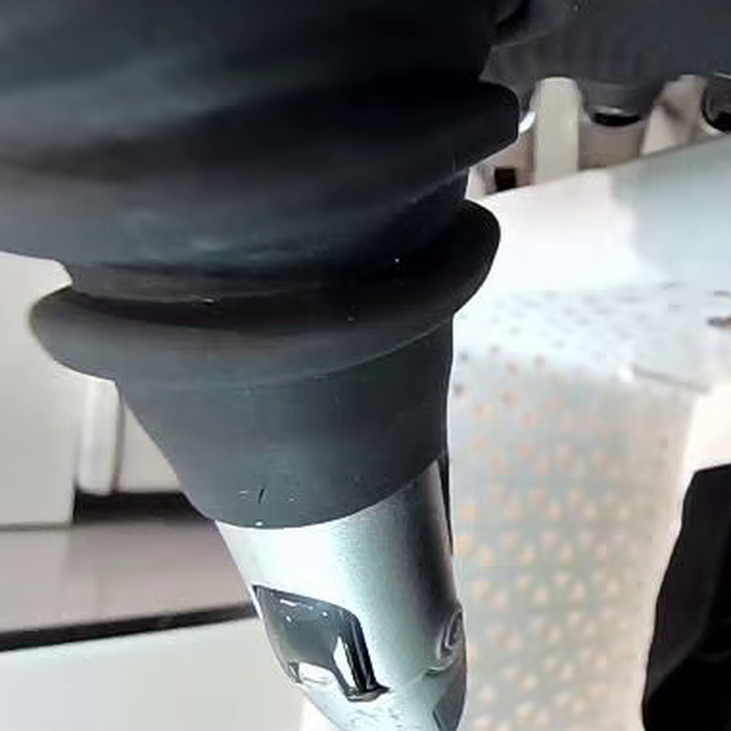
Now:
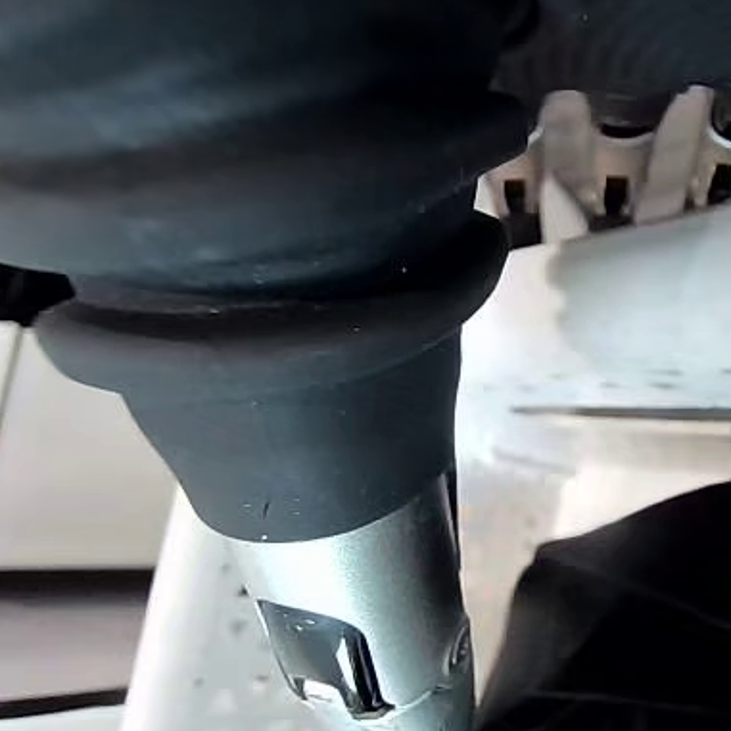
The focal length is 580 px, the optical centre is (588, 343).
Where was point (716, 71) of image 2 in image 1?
on the gripper
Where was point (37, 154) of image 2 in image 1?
on the gripper
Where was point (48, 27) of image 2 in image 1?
on the gripper
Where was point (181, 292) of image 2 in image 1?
on the gripper
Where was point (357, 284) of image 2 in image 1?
on the gripper
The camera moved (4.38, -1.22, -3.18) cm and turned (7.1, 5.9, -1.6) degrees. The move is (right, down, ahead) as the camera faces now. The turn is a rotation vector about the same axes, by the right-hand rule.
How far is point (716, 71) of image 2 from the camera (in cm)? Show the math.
Match in image 1: it moves with the camera, so can't triangulate
Depth by eye ≈ 6.3 cm
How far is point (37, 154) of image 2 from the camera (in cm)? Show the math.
Match in image 1: it moves with the camera, so can't triangulate
Depth by eye ≈ 3.9 cm
